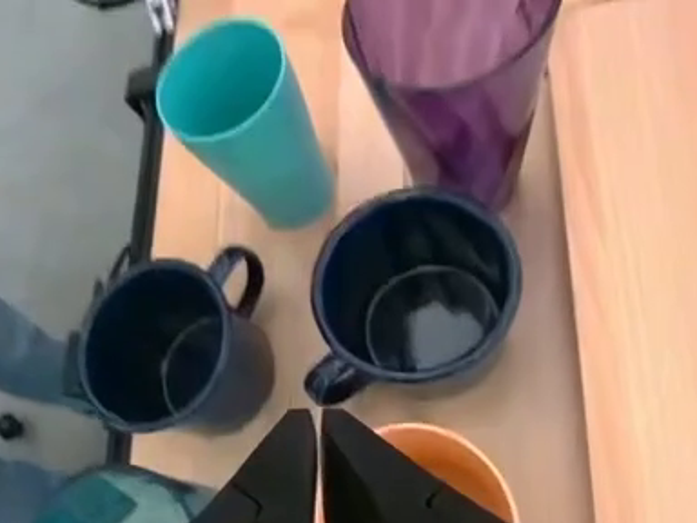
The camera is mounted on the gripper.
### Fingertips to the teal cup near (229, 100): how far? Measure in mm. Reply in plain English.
From the fingertips, the distance to the teal cup near (229, 100) comes to 304 mm.

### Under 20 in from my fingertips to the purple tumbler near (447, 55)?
yes

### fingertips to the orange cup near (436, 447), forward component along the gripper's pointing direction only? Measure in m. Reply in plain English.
The remaining forward travel before the fingers are even with the orange cup near (436, 447) is 0.107 m.

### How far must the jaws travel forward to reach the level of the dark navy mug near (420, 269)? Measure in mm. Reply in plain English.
The remaining forward travel before the fingers are even with the dark navy mug near (420, 269) is 261 mm.

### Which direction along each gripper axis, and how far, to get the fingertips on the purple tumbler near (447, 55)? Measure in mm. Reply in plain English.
The hand-frame displacement from the fingertips to the purple tumbler near (447, 55) is 80 mm to the right, 83 mm up and 233 mm forward.

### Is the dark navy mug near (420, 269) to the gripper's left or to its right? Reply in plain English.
To line up with the dark navy mug near (420, 269), the gripper must shift right.

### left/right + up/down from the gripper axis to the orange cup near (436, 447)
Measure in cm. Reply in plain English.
In the gripper's frame, pointing the fingers straight at the orange cup near (436, 447) calls for a shift of 5.6 cm to the right and 7.0 cm down.

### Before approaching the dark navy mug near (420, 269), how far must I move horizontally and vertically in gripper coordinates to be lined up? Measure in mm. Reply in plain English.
To center the dark navy mug near (420, 269) on the tool axis, the gripper moves 83 mm to the right and 37 mm down.

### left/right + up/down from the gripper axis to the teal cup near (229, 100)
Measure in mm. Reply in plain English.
In the gripper's own frame, pointing the fingers straight at the teal cup near (229, 100) calls for a shift of 36 mm to the left and 62 mm up.

